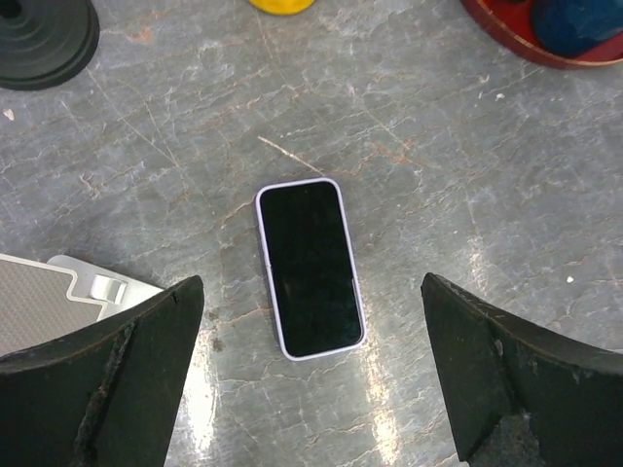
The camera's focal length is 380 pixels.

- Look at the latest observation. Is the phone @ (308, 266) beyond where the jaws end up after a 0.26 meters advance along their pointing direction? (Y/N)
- N
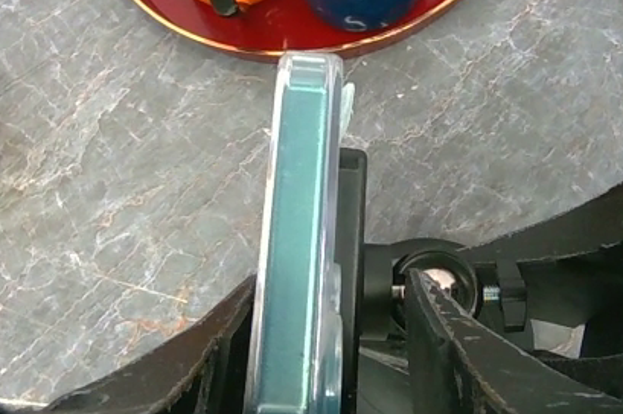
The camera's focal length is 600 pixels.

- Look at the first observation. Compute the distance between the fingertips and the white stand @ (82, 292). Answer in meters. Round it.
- It measures 0.18 meters.
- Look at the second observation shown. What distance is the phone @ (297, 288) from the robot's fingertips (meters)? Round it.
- Looks like 0.06 meters.
